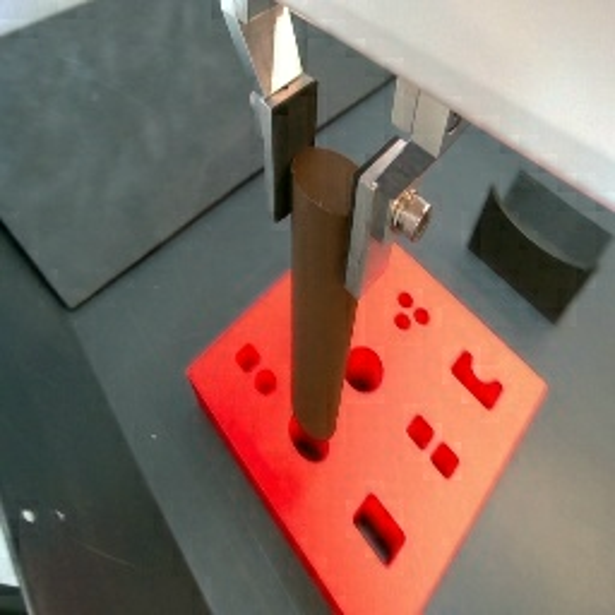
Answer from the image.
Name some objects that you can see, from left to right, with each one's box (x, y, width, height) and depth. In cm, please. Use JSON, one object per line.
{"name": "dark gray flat panel", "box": [0, 0, 387, 308], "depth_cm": 42.5}
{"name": "dark gray flat panel", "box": [0, 231, 209, 384], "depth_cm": 23.4}
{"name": "dark gray flat panel", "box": [72, 89, 543, 526], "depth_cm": 31.9}
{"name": "red block with holes", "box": [190, 247, 355, 368], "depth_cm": 32.1}
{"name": "black curved block", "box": [468, 173, 142, 149], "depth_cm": 39.9}

